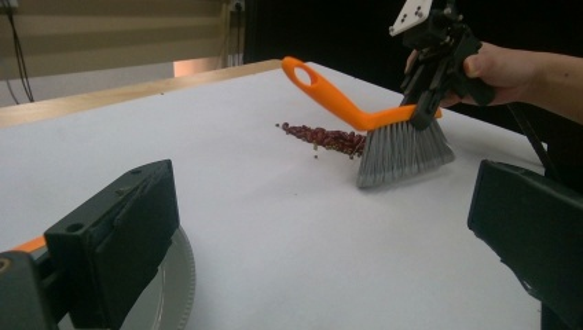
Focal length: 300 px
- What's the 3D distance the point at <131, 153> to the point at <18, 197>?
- 9.9 cm
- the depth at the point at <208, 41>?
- 176.1 cm
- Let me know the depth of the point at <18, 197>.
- 24.1 cm
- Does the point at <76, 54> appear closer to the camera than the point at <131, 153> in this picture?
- Nope
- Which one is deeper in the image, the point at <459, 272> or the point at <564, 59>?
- The point at <564, 59>
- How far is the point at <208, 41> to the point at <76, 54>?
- 68.8 cm
